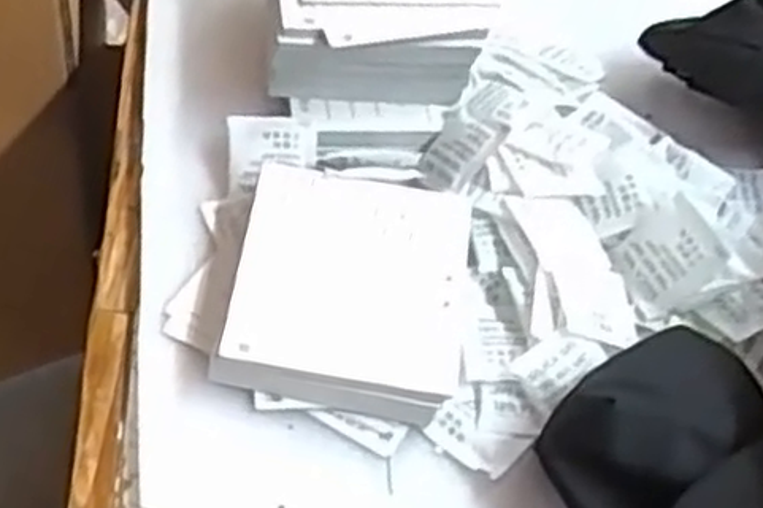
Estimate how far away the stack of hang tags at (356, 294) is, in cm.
43.0
